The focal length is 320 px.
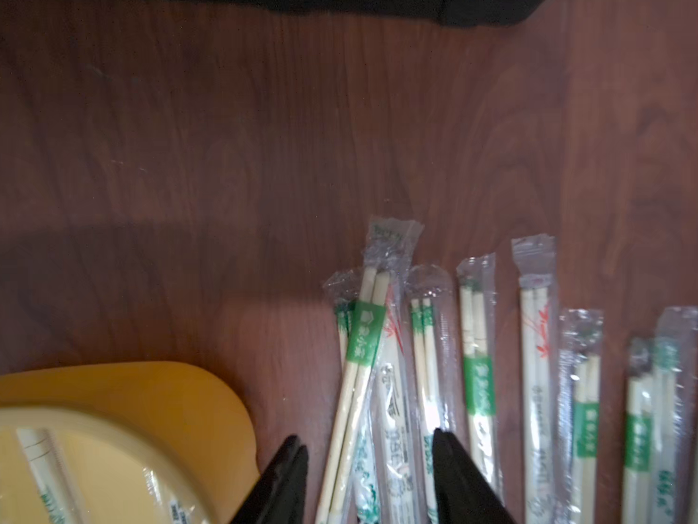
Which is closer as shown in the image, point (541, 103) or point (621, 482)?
point (541, 103)

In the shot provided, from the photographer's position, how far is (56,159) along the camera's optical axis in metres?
0.15

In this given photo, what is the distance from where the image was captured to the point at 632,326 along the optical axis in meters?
0.14

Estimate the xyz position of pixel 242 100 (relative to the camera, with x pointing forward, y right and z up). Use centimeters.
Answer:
(14.0, -4.5, 6.5)

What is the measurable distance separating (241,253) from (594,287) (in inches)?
6.40

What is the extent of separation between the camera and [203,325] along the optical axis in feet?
0.51

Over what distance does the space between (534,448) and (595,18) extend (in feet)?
0.60

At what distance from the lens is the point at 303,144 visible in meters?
0.14

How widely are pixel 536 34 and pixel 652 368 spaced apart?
0.15 metres

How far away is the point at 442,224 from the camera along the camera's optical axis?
5.50 inches

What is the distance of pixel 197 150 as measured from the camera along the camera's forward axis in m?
0.14

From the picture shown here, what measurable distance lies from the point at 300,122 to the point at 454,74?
0.07 meters

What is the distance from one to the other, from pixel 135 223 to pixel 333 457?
0.14m

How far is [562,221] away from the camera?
5.31 inches

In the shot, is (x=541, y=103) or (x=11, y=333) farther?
(x=11, y=333)

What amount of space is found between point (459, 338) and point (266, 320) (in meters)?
0.09

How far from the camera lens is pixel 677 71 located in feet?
0.40

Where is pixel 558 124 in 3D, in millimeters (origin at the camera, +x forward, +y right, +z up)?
(130, 92, 56)

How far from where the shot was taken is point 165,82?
14.2cm

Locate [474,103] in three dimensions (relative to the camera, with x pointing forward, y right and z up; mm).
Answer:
(132, 55, 64)
